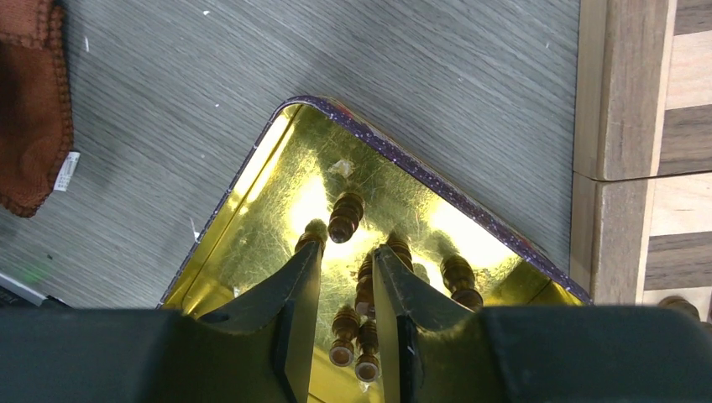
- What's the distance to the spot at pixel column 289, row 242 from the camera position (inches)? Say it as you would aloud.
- eight inches
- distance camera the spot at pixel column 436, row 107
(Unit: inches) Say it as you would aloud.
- seven inches
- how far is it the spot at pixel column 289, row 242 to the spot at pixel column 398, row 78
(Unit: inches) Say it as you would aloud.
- four inches
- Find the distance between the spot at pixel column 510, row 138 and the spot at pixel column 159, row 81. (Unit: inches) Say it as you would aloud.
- seven inches
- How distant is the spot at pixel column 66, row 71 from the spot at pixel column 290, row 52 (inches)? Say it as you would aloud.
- five inches
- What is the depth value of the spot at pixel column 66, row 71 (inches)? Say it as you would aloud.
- eight inches
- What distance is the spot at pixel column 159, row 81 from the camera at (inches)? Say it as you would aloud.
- eight inches
